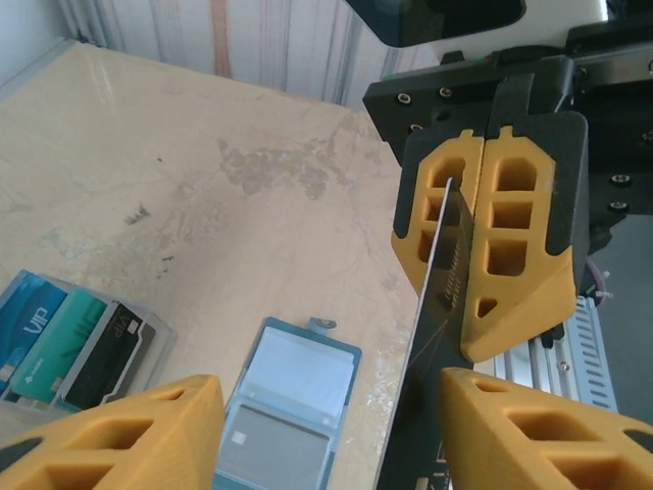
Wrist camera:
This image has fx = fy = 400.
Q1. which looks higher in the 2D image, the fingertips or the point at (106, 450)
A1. the fingertips

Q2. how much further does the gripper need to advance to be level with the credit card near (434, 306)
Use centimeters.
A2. 0.8 centimeters

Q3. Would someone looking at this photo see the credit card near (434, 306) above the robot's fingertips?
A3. yes

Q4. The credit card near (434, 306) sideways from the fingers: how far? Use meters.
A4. 0.025 meters right

